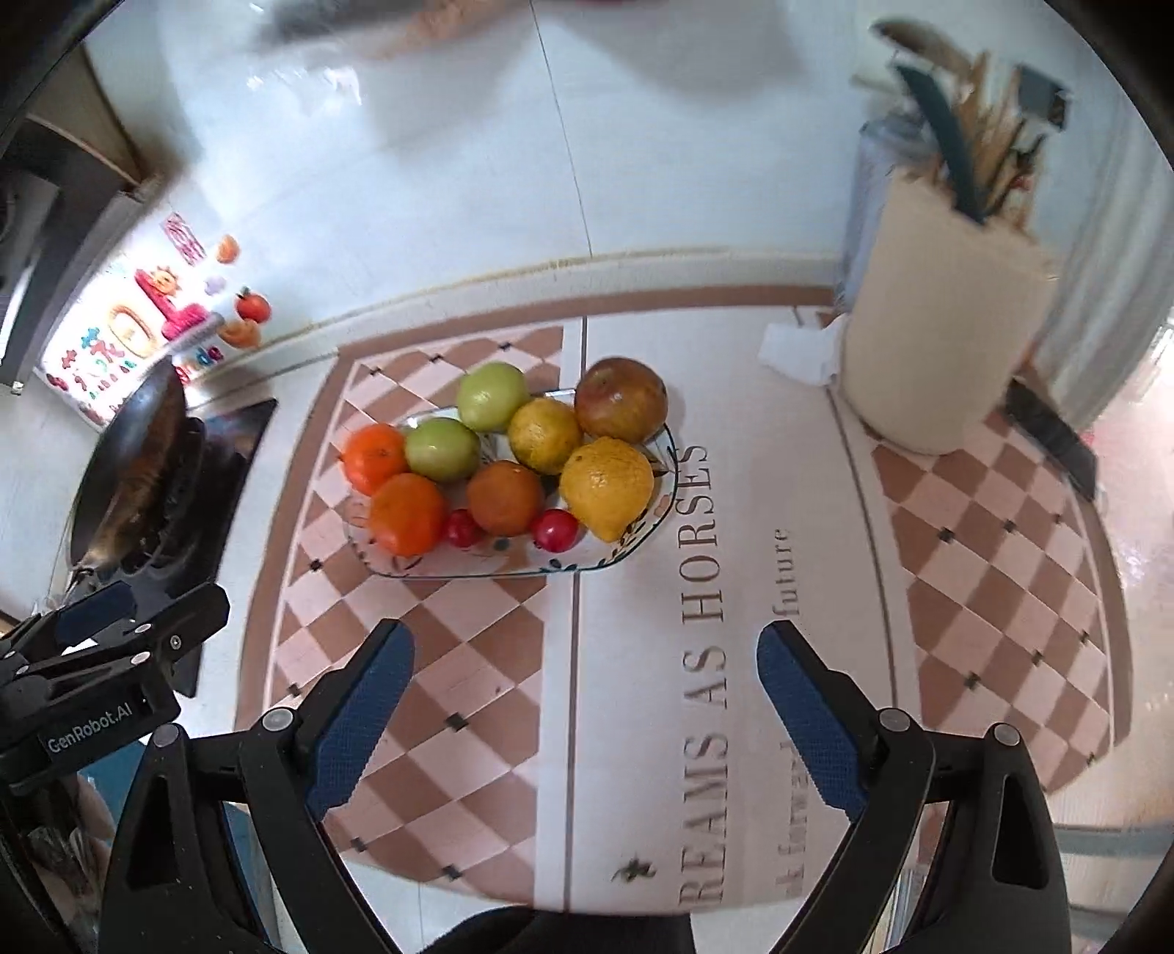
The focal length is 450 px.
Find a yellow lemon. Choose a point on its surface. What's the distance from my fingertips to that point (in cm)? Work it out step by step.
Where the fingertips would meet: at (587, 623), depth ≈ 12.9 cm
Yellow lemon: at (609, 481), depth ≈ 28.2 cm
Forward = object depth - fingertip depth = 28.2 - 12.9 = 15.3 cm
Right of the fingertips ≈ 1.5 cm
Down from the fingertips ≈ -4.7 cm
Distance = √(forward² + right² + down²) = √(15.3² + 1.5² + (-4.7)²) = 16.1 cm
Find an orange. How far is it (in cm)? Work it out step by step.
Location: (409, 508)
Opposite edges: (397, 556), (417, 474)
Span in pixels = √((417 - 397)² + (556 - 474)²) = 84 px
Actual span ≈ 6.3 cm
Distance from the camera = focal length · actual span / span in pixels = 450 · 6.3 / 84 = 33.8 cm
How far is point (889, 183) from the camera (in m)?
0.202
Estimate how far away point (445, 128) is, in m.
0.289
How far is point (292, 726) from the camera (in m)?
0.067
